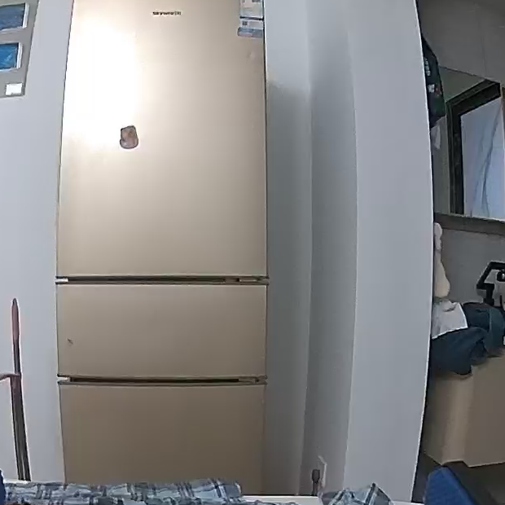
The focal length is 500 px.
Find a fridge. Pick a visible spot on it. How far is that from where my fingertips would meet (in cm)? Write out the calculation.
Where the fingertips would meet: at (214, 456), depth ≈ 12.9 cm
Fridge: at (164, 92), depth ≈ 118.0 cm
Forward = object depth − fingertip depth = 118.0 − 12.9 = 105.1 cm
Right of the fingertips ≈ -11.7 cm
Down from the fingertips ≈ -61.1 cm
Straight-line distance = √(forward² + right² + down²) = √(105.1² + (-11.7)² + (-61.1)²) = 122.1 cm
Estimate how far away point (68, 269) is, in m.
1.204
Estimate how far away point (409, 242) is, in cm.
133.0
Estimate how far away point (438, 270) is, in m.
1.370
